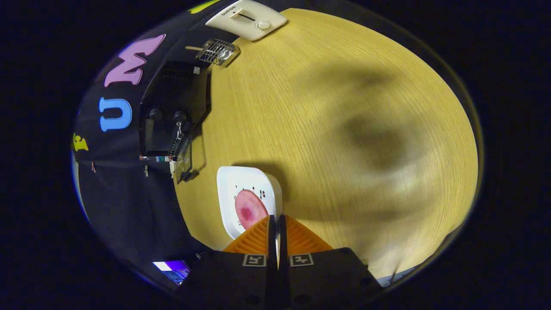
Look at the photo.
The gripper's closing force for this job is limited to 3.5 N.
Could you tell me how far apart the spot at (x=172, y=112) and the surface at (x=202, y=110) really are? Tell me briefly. Close to 92 millimetres.
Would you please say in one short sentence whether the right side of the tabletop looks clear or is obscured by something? It is partly obscured by a dark, blurry smudge.
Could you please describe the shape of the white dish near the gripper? Roughly square with rounded corners
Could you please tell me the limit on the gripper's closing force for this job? 3.5 N
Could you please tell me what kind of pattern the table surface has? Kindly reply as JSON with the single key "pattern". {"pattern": "wood grain"}
